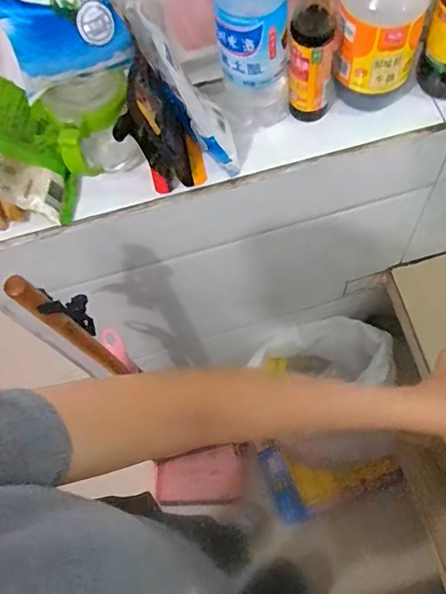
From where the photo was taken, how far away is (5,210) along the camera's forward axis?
22.08 inches

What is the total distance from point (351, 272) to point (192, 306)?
0.933ft

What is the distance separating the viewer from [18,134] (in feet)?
1.83

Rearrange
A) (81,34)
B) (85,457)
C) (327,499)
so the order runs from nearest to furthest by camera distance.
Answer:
(85,457)
(81,34)
(327,499)

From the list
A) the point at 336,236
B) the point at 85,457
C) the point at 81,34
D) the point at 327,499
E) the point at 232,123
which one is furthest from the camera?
the point at 327,499

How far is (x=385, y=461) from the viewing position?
1.20 m

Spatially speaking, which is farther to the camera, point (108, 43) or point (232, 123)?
point (232, 123)

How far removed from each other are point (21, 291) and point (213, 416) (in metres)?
0.21

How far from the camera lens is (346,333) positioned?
96.6cm

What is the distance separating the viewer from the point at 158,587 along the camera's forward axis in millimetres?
275

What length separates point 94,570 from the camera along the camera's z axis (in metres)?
0.25

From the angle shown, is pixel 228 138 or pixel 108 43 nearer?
pixel 108 43

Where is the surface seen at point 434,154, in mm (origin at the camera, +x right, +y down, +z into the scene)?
(265, -175, 615)

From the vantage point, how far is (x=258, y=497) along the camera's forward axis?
1.27 m

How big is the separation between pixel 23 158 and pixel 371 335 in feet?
2.19

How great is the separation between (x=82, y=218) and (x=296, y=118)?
26.6 cm

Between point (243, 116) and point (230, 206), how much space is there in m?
0.10

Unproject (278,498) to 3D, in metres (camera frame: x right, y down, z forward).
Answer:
(0.149, 0.548, 1.261)

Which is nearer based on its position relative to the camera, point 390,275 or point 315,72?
point 315,72

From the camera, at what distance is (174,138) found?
537mm

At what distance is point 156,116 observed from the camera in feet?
1.69

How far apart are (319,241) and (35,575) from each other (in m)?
0.60

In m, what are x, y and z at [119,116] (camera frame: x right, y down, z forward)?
(-0.094, -0.164, 0.495)
